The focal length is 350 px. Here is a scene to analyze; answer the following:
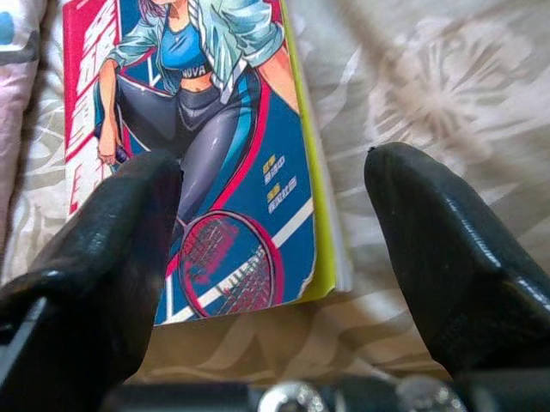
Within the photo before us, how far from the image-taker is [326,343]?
0.133m

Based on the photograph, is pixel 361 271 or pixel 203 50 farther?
pixel 203 50

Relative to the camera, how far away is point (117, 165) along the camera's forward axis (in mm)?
173

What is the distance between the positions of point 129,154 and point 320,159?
4.01 inches

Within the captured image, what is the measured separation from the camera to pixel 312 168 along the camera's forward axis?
0.111 metres

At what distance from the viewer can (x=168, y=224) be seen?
0.089m

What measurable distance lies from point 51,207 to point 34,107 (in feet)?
0.248

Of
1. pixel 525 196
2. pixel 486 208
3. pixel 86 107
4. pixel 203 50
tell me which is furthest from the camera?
pixel 86 107

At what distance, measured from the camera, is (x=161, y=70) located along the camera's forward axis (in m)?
0.168

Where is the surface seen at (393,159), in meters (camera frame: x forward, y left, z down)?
(0.085, -0.031, -0.011)

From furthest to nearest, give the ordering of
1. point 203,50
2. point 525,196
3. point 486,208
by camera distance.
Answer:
point 203,50 → point 525,196 → point 486,208

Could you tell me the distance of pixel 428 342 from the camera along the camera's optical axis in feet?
0.236

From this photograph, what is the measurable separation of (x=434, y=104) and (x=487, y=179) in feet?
0.104

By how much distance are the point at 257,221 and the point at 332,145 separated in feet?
0.145

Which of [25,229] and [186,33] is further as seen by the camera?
[25,229]

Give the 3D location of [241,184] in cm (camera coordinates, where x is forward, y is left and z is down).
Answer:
(12.9, 1.1, -0.7)

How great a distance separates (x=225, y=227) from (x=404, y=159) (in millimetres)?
72

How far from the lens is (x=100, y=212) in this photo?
61 millimetres

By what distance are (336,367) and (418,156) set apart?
0.307 feet

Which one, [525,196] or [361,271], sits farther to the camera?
[361,271]

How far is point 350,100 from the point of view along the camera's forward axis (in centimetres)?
13.6

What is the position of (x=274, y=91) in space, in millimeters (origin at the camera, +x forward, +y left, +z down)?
(126, -1, -41)

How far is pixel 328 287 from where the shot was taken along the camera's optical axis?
0.104 metres
